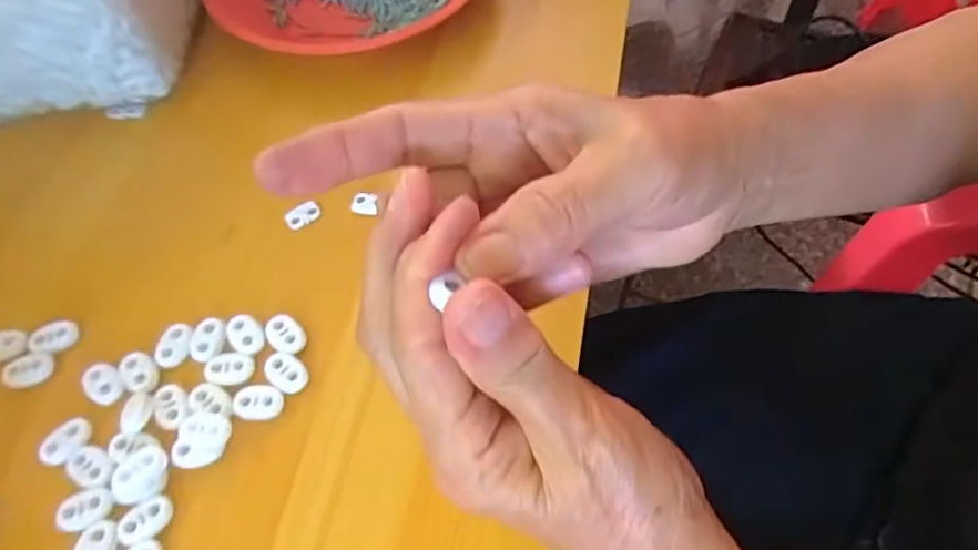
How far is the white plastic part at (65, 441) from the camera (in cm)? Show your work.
Opposite edges: (41, 462), (89, 421)
True size ≈ 2.8 cm
Apparent size = sqrt((89 - 41)^2 + (462 - 421)^2) = 63 px
Focal length ≈ 630 px
Depth = focal length * true size / apparent size = 630 * 2.8 / 63 = 28.0 cm
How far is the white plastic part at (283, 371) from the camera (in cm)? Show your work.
Opposite edges: (263, 373), (308, 373)
True size ≈ 2.1 cm
Apparent size = 308 - 263 = 45 px
Depth = focal length * true size / apparent size = 630 * 2.1 / 45 = 29.4 cm
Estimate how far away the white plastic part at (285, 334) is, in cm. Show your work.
Opposite edges: (265, 335), (306, 335)
True size ≈ 2.0 cm
Apparent size = 306 - 265 = 41 px
Depth = focal length * true size / apparent size = 630 * 2.0 / 41 = 30.7 cm
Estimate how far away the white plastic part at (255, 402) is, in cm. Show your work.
Opposite edges: (232, 402), (284, 402)
True size ≈ 2.4 cm
Apparent size = 284 - 232 = 52 px
Depth = focal length * true size / apparent size = 630 * 2.4 / 52 = 29.1 cm
